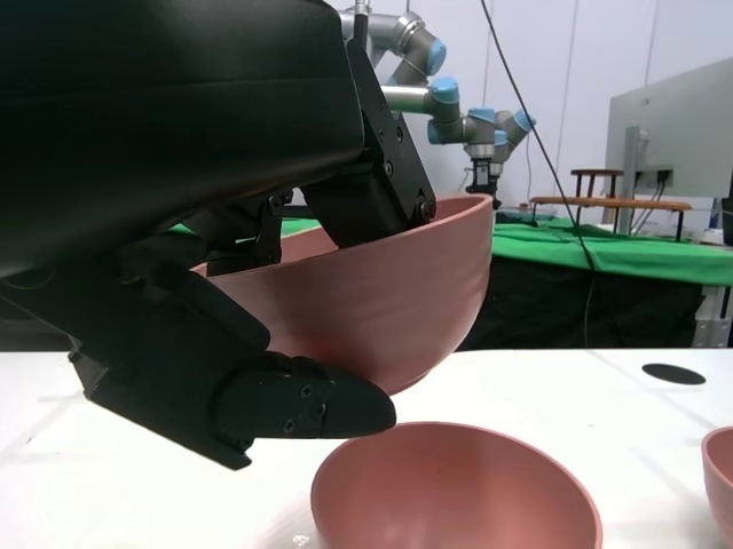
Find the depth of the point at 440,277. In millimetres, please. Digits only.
130
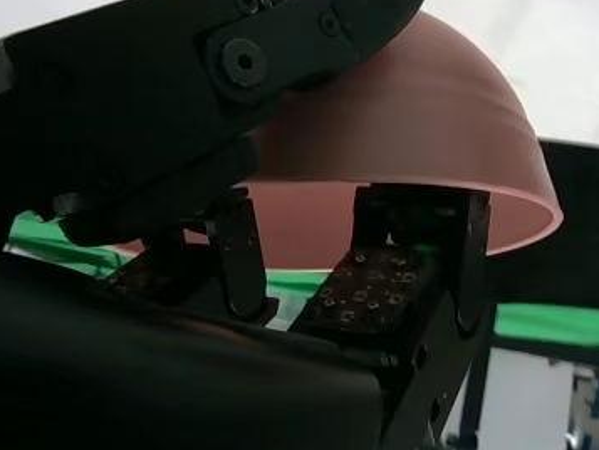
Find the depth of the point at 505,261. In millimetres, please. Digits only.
791
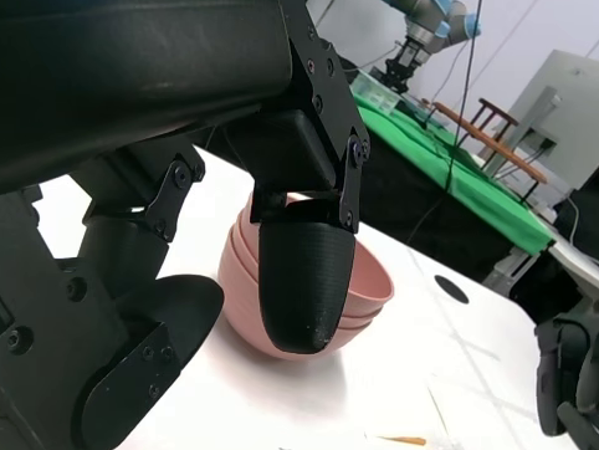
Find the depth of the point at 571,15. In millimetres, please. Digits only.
2170
